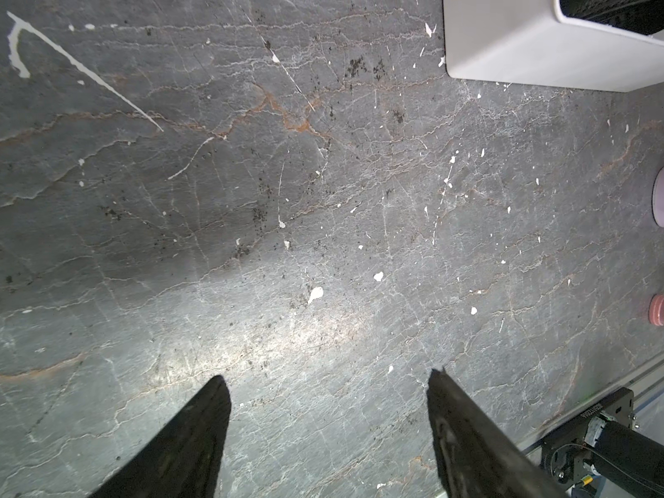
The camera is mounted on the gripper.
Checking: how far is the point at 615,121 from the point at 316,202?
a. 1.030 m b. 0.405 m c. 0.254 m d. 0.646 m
b. 0.405 m
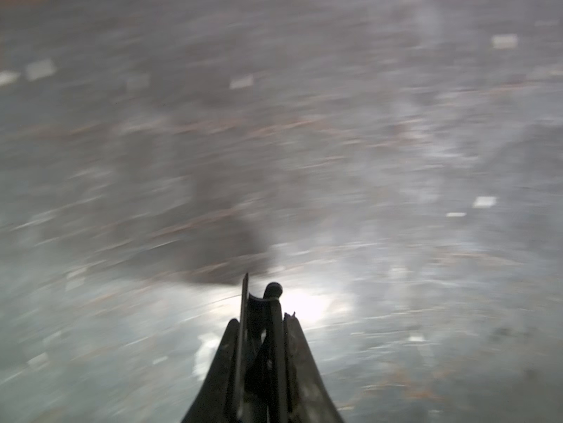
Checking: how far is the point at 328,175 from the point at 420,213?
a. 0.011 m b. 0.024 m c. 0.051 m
c. 0.051 m
